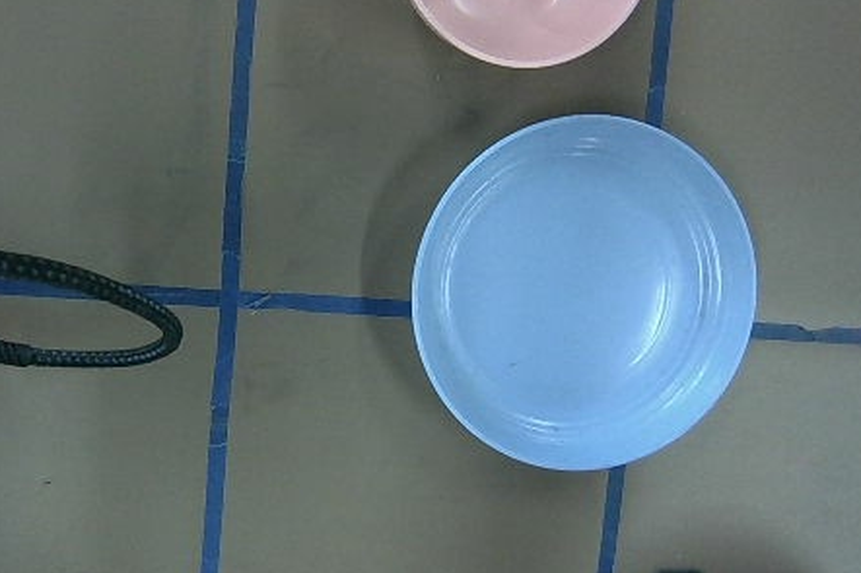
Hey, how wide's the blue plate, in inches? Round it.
8 inches
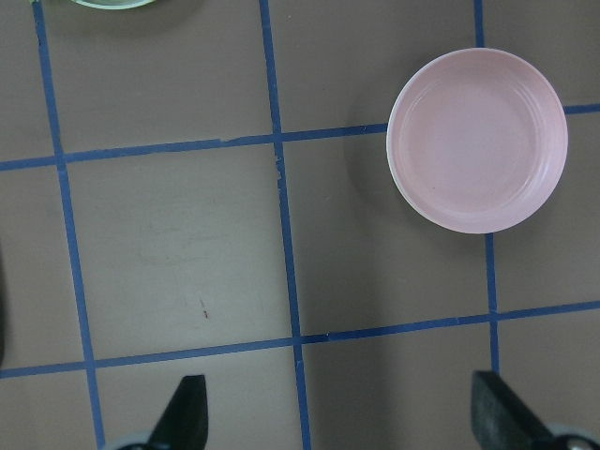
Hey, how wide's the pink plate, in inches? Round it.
8 inches
